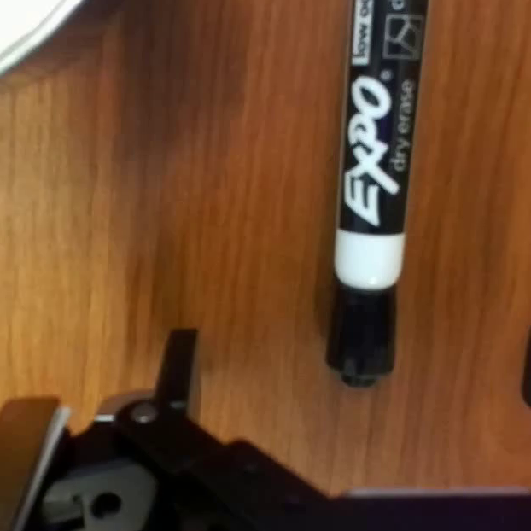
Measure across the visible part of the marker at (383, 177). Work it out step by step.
Physical size: about 1.6 cm
Endpoints: (340, 173), (408, 180)
Size in the image = sqrt((408 - 340)^2 + (180 - 173)^2) = 68 px
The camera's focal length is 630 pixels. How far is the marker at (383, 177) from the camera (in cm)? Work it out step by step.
Distance = focal length * physical size / size in the image = 630 * 1.6 / 68 = 14.8 cm
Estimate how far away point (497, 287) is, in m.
0.168
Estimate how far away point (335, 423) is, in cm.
17.6
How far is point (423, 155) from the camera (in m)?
0.156
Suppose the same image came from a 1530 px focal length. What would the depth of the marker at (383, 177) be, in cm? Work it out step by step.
Distance = focal length * physical size / size in the image = 1530 * 1.6 / 68 = 36.0 cm
